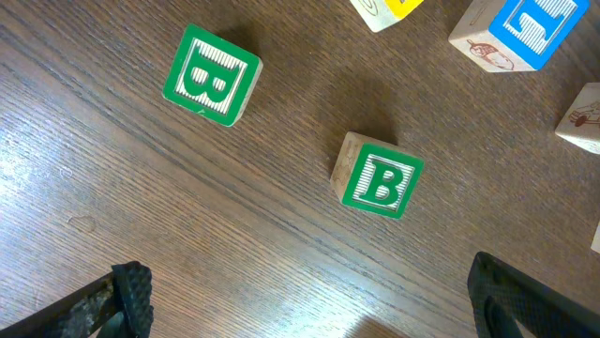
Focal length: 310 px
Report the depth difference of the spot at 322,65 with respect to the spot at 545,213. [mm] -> Roughly -31 millimetres
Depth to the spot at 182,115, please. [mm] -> Roughly 151 millimetres
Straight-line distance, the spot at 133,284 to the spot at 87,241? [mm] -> Roughly 112 millimetres
